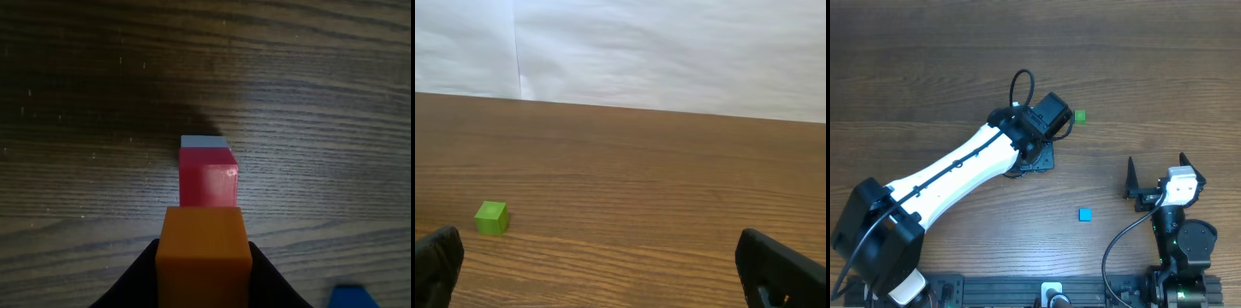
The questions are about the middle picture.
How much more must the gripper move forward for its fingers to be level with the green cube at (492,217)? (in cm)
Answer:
15.9
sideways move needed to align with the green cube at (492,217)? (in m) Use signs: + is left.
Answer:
0.117
